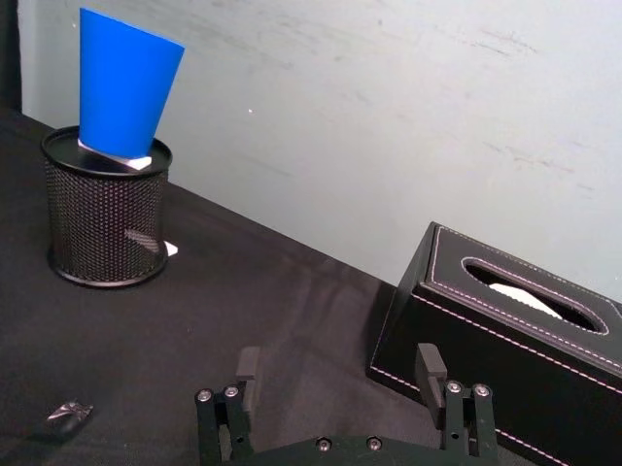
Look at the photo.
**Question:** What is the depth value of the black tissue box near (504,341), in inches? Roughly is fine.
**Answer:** 10

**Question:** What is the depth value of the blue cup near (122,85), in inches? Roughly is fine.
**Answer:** 9

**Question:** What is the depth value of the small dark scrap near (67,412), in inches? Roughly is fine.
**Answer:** 8

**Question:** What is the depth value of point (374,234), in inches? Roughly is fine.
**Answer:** 29

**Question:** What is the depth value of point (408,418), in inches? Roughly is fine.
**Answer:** 11

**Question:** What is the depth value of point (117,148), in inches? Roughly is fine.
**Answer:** 10

